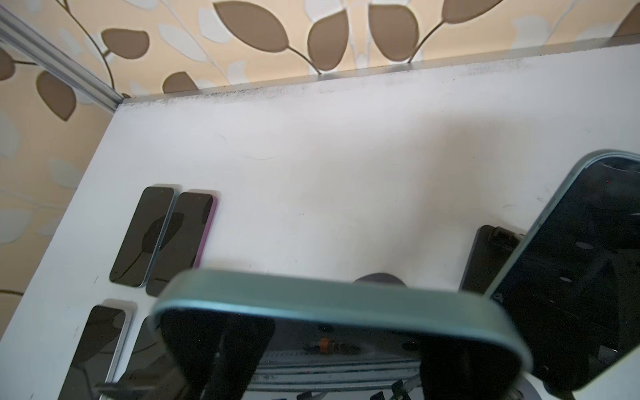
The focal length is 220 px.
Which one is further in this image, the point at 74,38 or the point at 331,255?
the point at 74,38

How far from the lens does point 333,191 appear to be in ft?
1.047

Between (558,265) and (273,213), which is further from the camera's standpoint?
(273,213)

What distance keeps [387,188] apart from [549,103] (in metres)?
0.238

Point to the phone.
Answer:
(329, 294)

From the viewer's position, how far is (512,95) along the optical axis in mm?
313

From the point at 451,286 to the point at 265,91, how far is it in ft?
1.374

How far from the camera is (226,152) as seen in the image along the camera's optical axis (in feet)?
1.281

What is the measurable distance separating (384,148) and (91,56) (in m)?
0.520

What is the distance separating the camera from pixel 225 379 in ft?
0.221

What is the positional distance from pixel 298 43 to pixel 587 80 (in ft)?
1.332

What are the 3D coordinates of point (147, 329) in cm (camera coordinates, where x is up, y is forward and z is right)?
(-16.9, 30.1, -23.9)

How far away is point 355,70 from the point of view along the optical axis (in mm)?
398

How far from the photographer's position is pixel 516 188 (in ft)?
0.875

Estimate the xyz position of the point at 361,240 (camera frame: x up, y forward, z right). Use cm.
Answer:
(-5.3, 28.5, 4.7)

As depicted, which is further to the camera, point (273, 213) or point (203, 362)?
point (273, 213)

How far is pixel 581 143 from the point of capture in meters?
0.269

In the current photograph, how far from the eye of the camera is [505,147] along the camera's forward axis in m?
0.288
